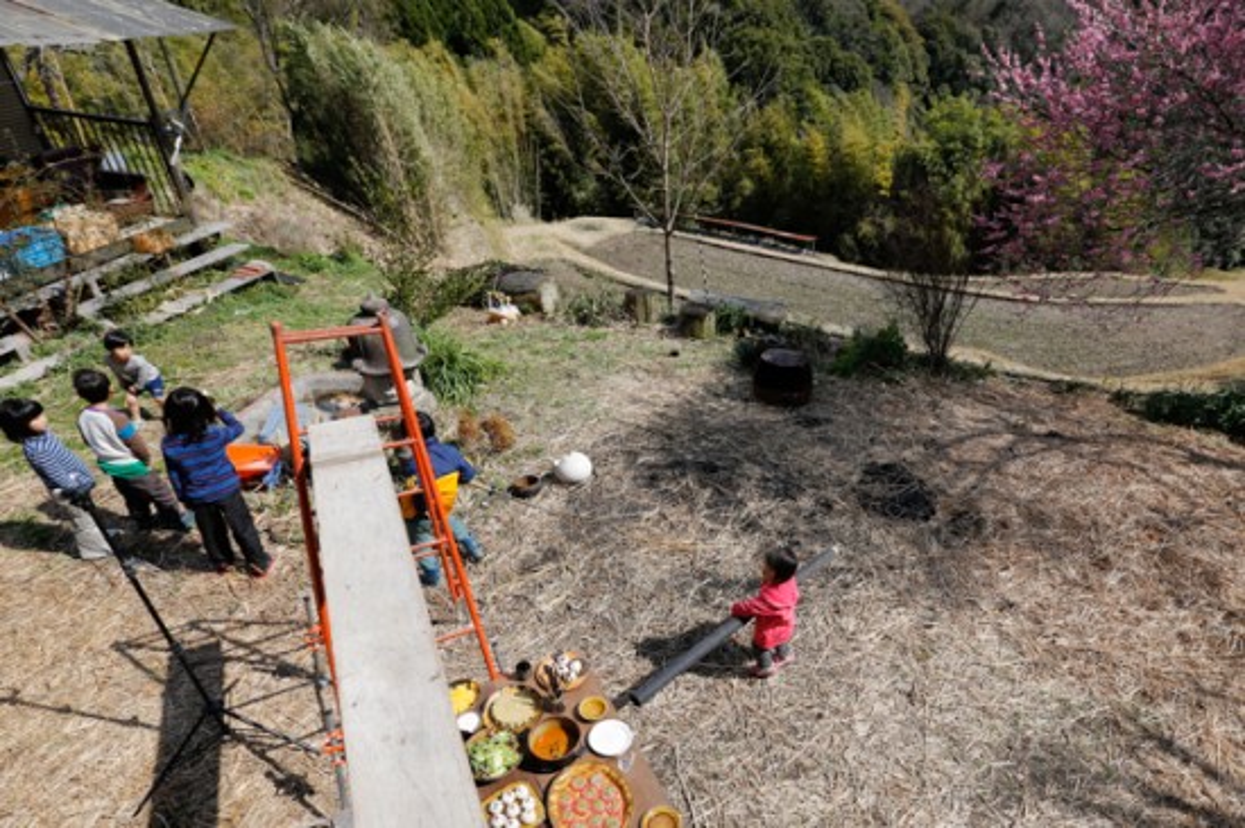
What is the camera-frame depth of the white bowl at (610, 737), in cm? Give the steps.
Edges: (586, 737), (634, 737)
Real size parallel to the image plane ≈ 20.0 cm
Size in the image = 634 - 586 = 48 px
Focal length ≈ 650 px
Distance = focal length × real size / size in the image = 650 × 20.0 / 48 = 270.8 cm
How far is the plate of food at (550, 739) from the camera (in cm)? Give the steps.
Edges: (525, 744), (581, 744)
Real size parallel to the image plane ≈ 23.5 cm
Size in the image = 581 - 525 = 56 px
Distance = focal length × real size / size in the image = 650 × 23.5 / 56 = 272.8 cm
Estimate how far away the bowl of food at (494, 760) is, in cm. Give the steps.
Edges: (467, 756), (523, 756)
Real size parallel to the image plane ≈ 21.9 cm
Size in the image = 523 - 467 = 56 px
Distance = focal length × real size / size in the image = 650 × 21.9 / 56 = 254.2 cm
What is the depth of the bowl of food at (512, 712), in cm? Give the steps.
Edges: (483, 709), (541, 709)
Real size parallel to the image plane ≈ 24.9 cm
Size in the image = 541 - 483 = 58 px
Distance = focal length × real size / size in the image = 650 × 24.9 / 58 = 279.1 cm
